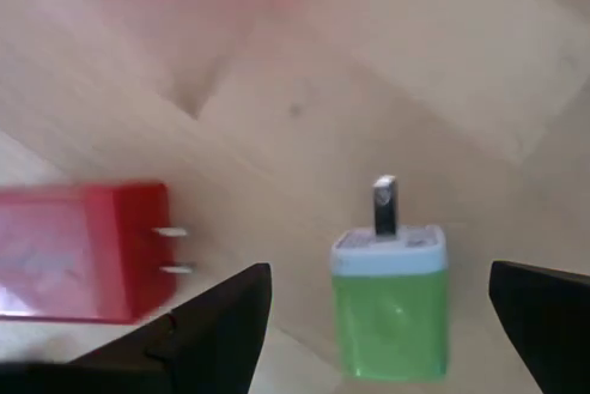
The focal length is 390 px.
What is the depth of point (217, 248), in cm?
14.0
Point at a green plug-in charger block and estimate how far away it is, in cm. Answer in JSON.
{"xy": [389, 303], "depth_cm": 10.5}
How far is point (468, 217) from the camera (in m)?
0.127
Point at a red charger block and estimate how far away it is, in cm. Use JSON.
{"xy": [65, 268], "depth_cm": 11.8}
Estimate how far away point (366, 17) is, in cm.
12.1
